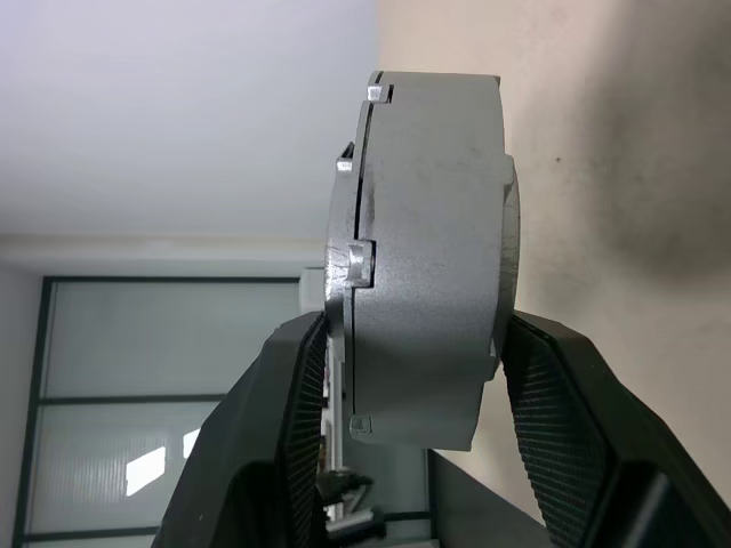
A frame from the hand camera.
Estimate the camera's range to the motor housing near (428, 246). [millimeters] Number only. 84
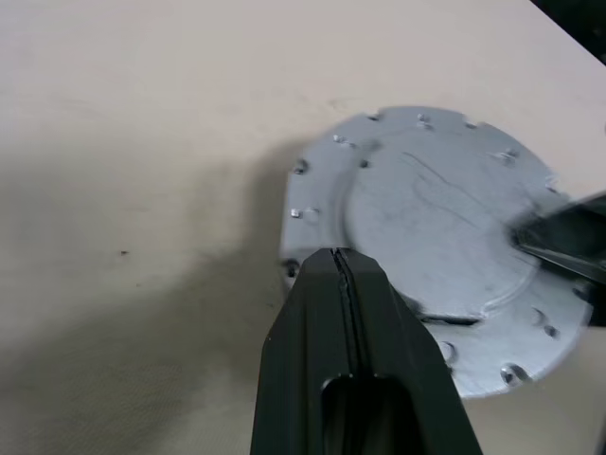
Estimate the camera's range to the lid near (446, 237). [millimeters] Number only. 107
